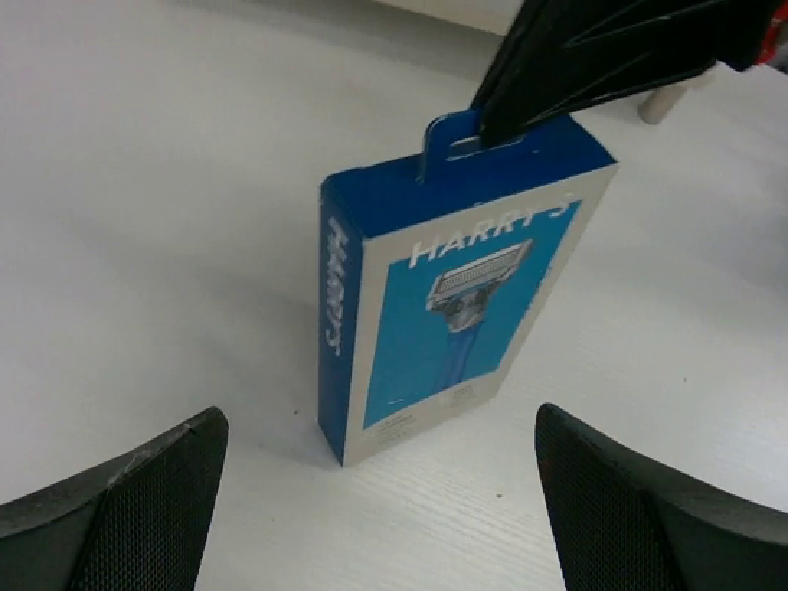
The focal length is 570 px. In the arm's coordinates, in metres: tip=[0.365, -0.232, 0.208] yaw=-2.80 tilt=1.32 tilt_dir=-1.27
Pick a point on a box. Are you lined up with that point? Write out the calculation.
Box: pixel (448, 241)
Going straight down, the gripper lands at: (329, 523)
Gap right in the image ~ 0.029 m
Gap up in the image ~ 0.072 m
Image right, in the arm's axes = (cos(yaw), sin(yaw)) = (cos(-2.80), sin(-2.80)) = (-0.942, -0.335)
Image up, in the arm's axes = (-sin(yaw), cos(yaw)) = (0.335, -0.942)
Move = gap right * image right + gap up * image up = 0.029 * (-0.942, -0.335) + 0.072 * (0.335, -0.942) = (-0.003, -0.078) m
Target = tip + move = (0.365, -0.232) + (-0.003, -0.078) = (0.362, -0.310) m
Distance to move = sqrt((-0.003)**2 + (-0.078)**2) = 0.078 m
Lined up (within 0.02 m)? 0.078 >= 0.02, so no
